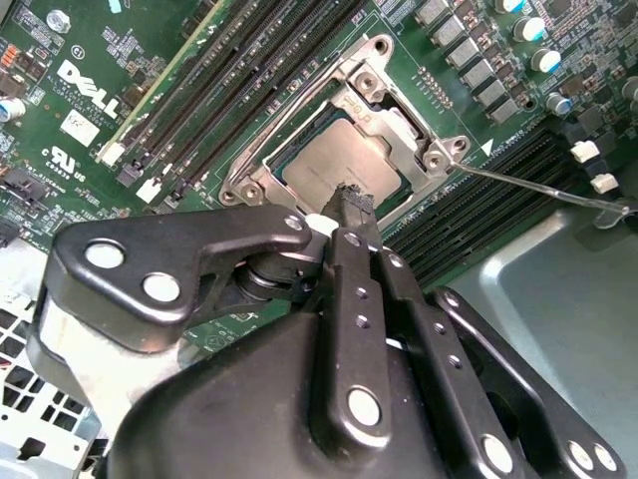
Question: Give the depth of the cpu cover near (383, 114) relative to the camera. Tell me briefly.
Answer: Around 0.160 metres.

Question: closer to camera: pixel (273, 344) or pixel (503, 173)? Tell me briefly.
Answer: Pixel (273, 344) is the nearer one.

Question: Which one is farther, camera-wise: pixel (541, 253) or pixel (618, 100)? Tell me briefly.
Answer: Pixel (541, 253) is further away.

